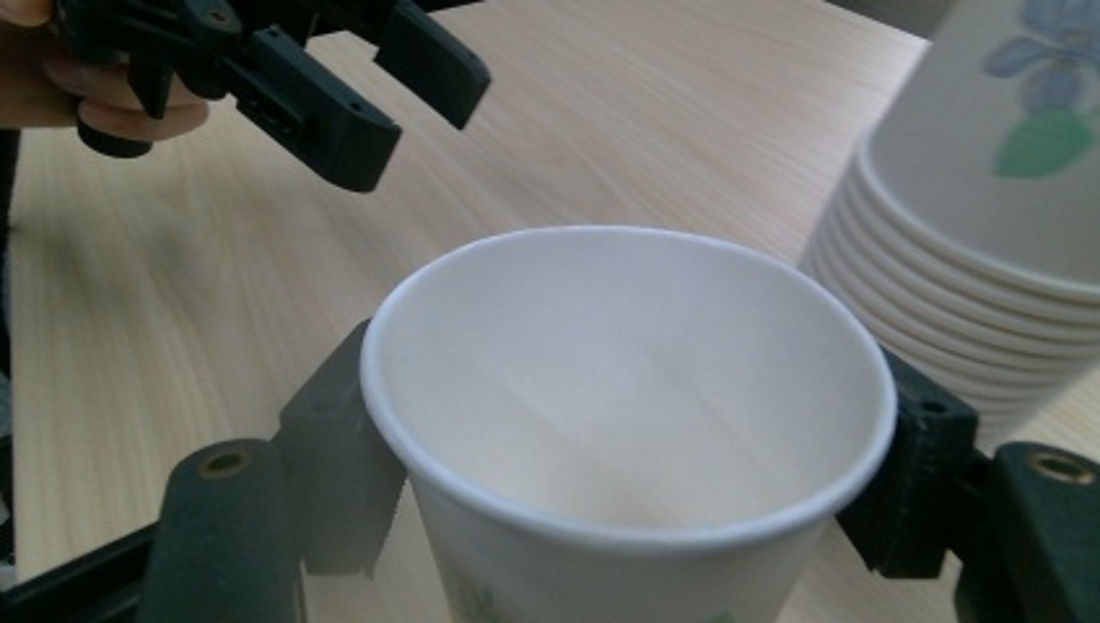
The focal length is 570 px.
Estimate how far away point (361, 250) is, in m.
0.264
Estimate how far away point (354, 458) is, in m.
0.067
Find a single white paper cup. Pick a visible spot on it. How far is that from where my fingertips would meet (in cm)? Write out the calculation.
Where the fingertips would meet: at (593, 344), depth ≈ 11.2 cm
Single white paper cup: at (629, 429), depth ≈ 9.7 cm
Ahead = object depth - fingertip depth = 9.7 - 11.2 = -1.5 cm
Right of the fingertips ≈ 0.5 cm
Down from the fingertips ≈ 1.4 cm
Distance = sqrt(ahead^2 + right^2 + down^2) = sqrt((-1.5)^2 + 0.5^2 + 1.4^2) = 2.1 cm
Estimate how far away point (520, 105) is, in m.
0.361
